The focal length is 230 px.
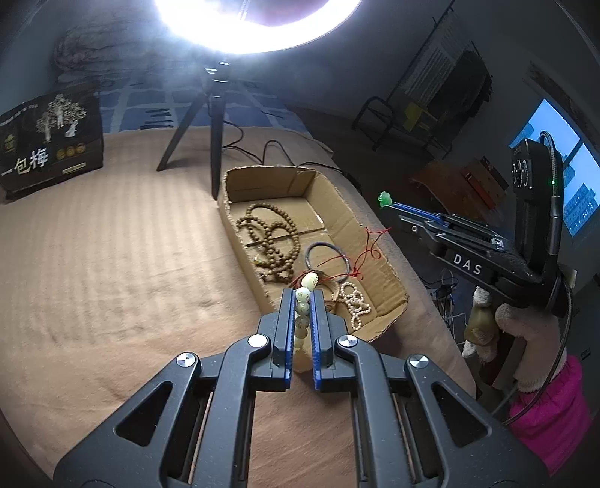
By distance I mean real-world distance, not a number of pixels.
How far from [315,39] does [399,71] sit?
1999mm

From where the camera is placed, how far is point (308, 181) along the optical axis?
0.38 m

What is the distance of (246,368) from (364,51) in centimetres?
202.4

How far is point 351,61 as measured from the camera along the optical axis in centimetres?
138.9

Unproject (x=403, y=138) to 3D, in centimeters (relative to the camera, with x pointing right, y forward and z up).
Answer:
(118.8, 229.9, 113.3)

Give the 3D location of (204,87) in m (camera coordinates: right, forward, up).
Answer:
(-0.131, 0.247, 0.203)

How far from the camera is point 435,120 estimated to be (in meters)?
1.77

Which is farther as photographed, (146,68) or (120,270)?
(146,68)

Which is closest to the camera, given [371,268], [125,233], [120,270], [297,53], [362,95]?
[120,270]

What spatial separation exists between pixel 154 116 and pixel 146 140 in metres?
0.14

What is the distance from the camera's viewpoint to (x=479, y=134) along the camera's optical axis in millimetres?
1739

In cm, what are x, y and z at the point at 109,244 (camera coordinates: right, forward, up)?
(-23.9, 21.5, -0.9)

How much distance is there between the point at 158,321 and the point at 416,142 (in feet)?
9.97

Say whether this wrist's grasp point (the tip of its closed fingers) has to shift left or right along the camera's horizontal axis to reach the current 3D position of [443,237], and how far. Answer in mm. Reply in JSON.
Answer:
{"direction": "right", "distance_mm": 94}

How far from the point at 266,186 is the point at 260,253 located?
112 mm

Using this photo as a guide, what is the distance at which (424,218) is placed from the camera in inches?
6.68

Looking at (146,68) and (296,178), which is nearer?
(296,178)

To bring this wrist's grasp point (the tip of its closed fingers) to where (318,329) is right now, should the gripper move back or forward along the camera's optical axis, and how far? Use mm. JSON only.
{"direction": "back", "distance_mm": 44}

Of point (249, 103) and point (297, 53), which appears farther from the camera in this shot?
point (297, 53)

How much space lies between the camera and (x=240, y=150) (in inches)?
16.94

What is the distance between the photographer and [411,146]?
234.8 cm

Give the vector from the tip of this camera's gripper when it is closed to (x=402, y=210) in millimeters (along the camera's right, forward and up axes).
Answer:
(86, 49, 57)

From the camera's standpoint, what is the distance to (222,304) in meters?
0.24

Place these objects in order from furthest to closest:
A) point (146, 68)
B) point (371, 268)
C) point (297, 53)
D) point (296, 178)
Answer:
point (297, 53)
point (146, 68)
point (296, 178)
point (371, 268)

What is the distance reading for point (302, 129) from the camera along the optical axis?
2.085 feet

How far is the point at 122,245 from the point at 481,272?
13.74 inches

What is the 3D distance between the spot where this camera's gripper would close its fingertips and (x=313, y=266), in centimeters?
19.1
